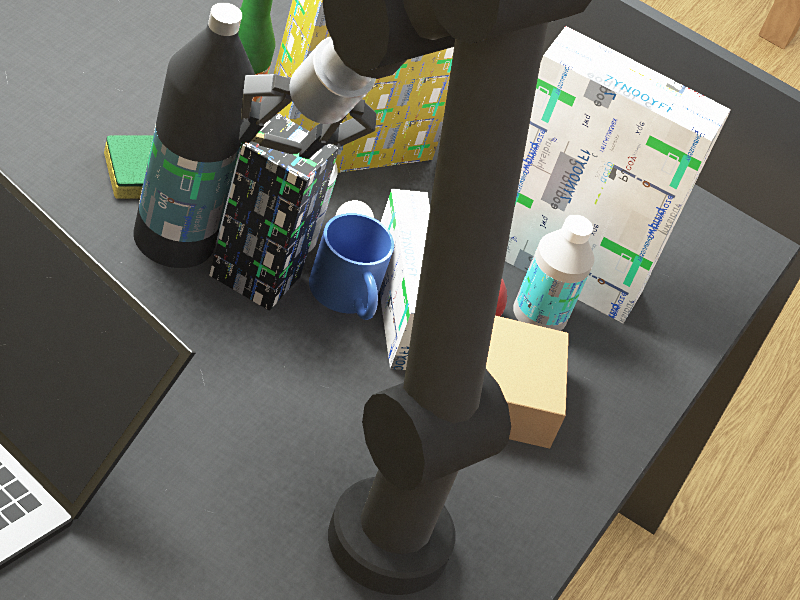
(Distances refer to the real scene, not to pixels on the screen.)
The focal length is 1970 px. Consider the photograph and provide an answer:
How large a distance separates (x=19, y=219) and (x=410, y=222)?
1.419 ft

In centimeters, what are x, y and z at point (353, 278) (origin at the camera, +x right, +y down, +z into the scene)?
(-4.8, -2.2, 204.9)

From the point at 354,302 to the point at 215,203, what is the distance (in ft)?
0.595

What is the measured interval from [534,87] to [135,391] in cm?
49.2

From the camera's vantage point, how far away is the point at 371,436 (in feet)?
5.784

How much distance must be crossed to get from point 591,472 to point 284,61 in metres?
0.547

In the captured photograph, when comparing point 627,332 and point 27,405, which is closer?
point 27,405

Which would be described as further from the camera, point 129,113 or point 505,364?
point 129,113

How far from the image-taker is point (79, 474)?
1810 millimetres

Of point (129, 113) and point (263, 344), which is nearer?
point (263, 344)

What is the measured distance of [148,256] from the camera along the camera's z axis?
2.071 metres

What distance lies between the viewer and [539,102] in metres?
2.048

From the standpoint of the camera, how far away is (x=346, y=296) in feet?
6.787

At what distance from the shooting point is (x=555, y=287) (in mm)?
2086

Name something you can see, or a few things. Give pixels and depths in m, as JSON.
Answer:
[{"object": "bottle", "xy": [556, 275], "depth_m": 2.075}, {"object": "USB stick", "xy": [278, 143], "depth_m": 1.840}]

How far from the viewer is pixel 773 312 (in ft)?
8.368

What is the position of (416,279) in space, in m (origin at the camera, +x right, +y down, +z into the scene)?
(0.017, -0.021, 2.021)

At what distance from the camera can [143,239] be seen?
6.770ft
